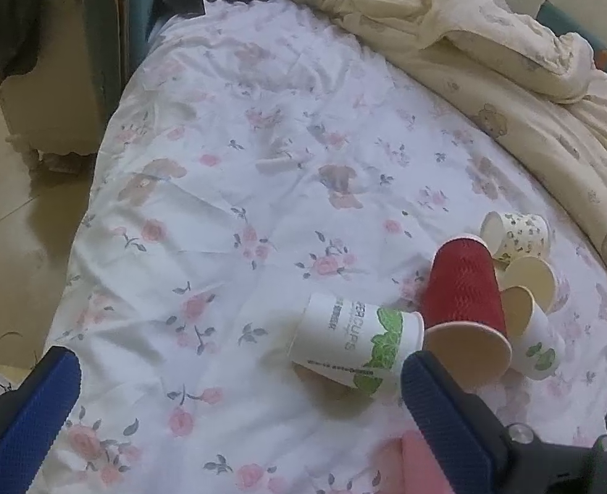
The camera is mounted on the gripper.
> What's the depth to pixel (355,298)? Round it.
Approx. 33 centimeters.
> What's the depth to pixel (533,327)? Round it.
Approx. 28 centimeters.
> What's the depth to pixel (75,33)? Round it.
Approx. 54 centimeters.
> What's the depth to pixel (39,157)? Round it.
Approx. 87 centimeters.
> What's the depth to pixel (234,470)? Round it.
Approx. 21 centimeters.
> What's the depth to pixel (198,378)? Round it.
Approx. 25 centimeters.
